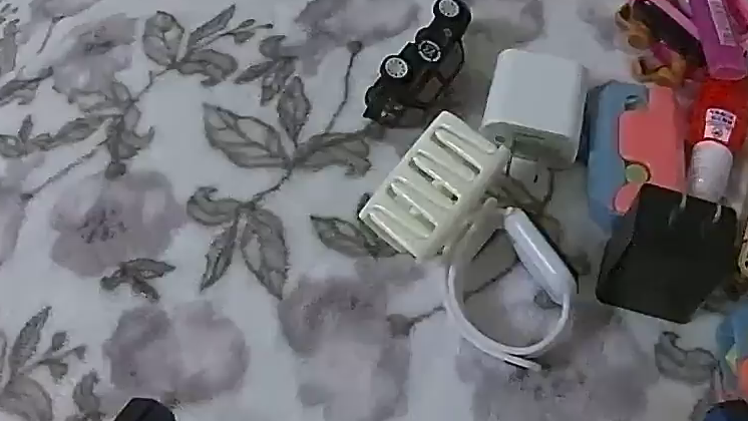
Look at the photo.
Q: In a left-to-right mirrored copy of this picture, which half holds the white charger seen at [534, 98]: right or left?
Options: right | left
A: left
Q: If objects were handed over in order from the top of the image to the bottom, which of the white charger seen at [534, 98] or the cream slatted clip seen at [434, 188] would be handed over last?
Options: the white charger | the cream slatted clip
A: the cream slatted clip
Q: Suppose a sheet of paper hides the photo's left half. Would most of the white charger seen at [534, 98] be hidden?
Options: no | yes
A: no
